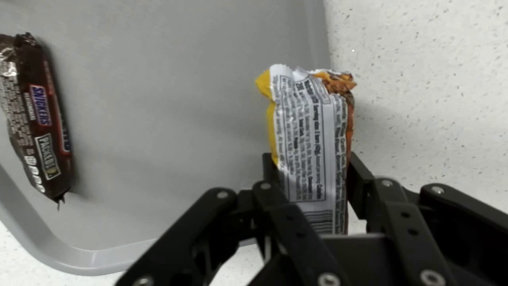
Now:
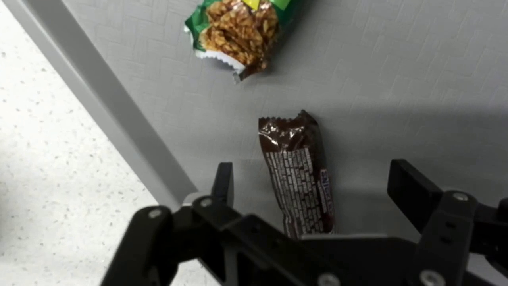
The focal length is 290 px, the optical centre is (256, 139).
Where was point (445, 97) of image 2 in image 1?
[151, 56]
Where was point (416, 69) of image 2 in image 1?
[128, 27]
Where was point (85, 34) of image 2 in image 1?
out of view
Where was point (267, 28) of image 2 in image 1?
out of view
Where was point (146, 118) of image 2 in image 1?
out of view
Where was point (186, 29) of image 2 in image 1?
out of view
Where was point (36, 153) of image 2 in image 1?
out of view
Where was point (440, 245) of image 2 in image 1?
on the gripper
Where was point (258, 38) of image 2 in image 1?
out of view
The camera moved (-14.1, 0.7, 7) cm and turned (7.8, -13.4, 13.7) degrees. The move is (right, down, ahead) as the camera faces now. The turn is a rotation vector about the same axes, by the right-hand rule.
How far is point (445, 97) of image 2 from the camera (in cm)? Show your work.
In image 1: (151, 56)
Lens distortion: small
Without the rotation = (151, 56) rotated by (-7.8, 13.4, -13.7) degrees = (213, 118)
Parallax in x = 213 - 445 = -232 px
Pixels from centre = 213 - 256 = -43 px
Depth = (focal length × move right - pixels from centre × move ahead) / parallax = (290 × (-14.1) - (-43) × 7) / (-232) = (-4089 - (-301)) / (-232) = -3788 / (-232) = 16.3 cm
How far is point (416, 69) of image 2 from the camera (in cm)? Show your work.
In image 1: (128, 27)
Lens distortion: small
Without the rotation = (128, 27) rotated by (-7.8, 13.4, -13.7) degrees = (190, 99)
Parallax in x = 190 - 416 = -226 px
Pixels from centre = 190 - 256 = -66 px
Depth = (focal length × move right - pixels from centre × move ahead) / parallax = (290 × (-14.1) - (-66) × 7) / (-226) = (-4089 - (-462)) / (-226) = -3627 / (-226) = 16.0 cm
